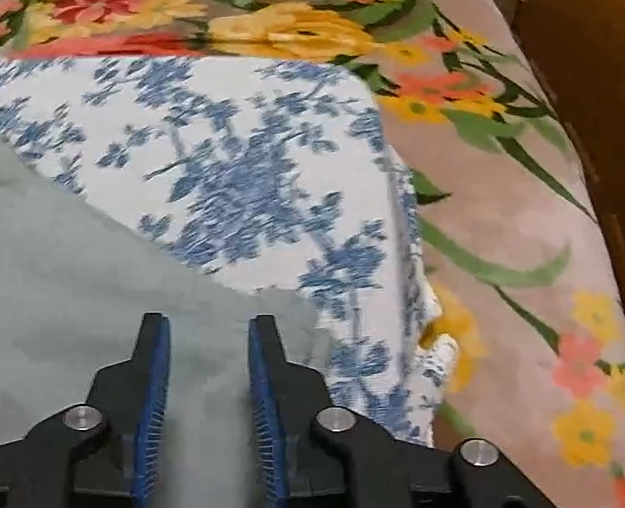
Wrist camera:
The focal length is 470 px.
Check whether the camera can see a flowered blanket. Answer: Yes.
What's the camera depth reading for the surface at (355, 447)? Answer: 7.3 cm.
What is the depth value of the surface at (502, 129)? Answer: 67.2 cm.
